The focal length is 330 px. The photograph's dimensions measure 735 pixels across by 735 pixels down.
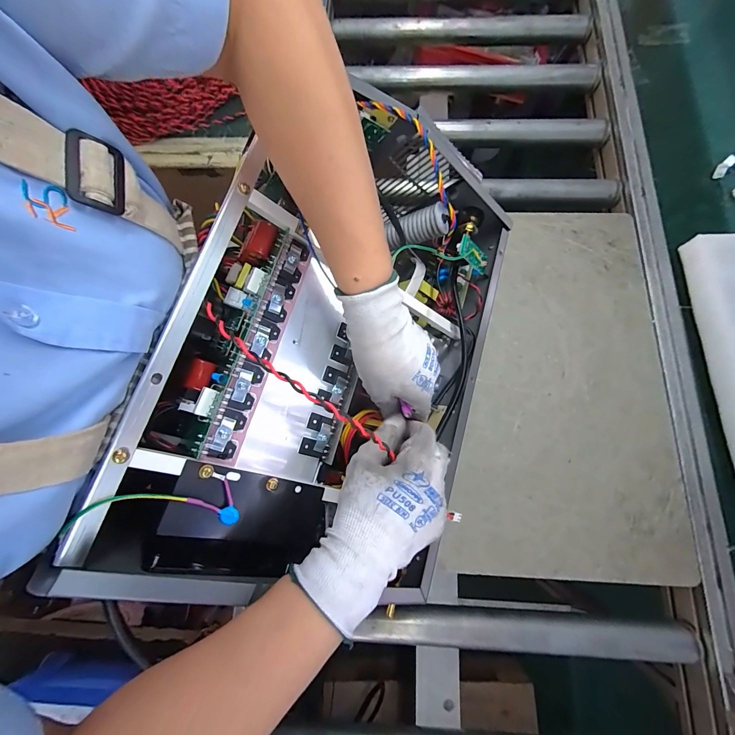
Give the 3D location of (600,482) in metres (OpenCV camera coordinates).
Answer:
(0.345, 0.170, 0.481)

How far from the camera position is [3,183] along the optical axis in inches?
5.94

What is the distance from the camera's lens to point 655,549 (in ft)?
1.514

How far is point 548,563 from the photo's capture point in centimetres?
45.9

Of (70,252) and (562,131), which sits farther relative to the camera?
(562,131)

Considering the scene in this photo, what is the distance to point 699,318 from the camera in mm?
504

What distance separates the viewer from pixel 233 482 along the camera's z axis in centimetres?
25.3

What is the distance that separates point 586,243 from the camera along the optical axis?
58.4 cm

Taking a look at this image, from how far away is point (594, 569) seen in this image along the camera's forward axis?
0.456 metres

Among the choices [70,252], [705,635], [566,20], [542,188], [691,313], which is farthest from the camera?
[566,20]

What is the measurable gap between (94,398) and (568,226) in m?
0.713

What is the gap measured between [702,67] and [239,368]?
1.276 meters

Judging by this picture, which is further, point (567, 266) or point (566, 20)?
point (566, 20)

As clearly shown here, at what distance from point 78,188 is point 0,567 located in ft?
0.680

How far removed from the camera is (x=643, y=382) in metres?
0.510

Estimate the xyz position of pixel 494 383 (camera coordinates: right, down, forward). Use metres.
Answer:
(0.204, 0.026, 0.523)

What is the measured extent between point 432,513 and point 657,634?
480mm

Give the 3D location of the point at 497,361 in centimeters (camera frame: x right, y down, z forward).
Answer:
(21.2, -0.9, 53.3)

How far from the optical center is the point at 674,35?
72.2cm

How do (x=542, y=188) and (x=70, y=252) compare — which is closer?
(x=70, y=252)

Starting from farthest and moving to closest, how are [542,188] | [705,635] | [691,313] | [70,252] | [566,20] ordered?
1. [566,20]
2. [542,188]
3. [691,313]
4. [705,635]
5. [70,252]

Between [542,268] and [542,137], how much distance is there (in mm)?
347

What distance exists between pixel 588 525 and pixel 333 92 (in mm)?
585
